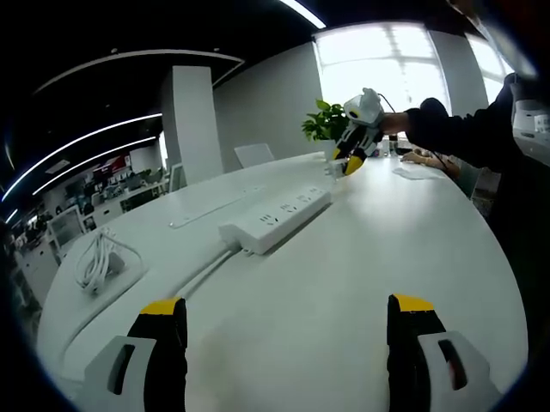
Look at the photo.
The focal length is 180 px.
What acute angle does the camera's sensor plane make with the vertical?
19 deg
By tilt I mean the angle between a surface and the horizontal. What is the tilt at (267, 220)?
11 deg
